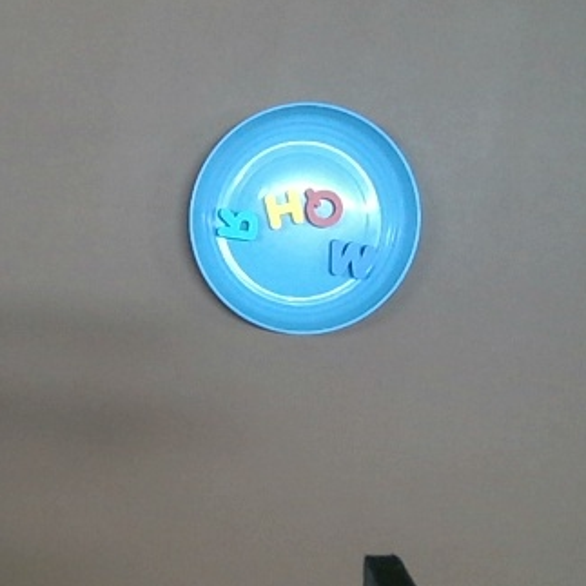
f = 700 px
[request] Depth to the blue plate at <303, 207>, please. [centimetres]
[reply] 61.5 cm
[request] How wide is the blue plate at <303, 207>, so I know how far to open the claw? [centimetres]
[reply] 19.7 cm
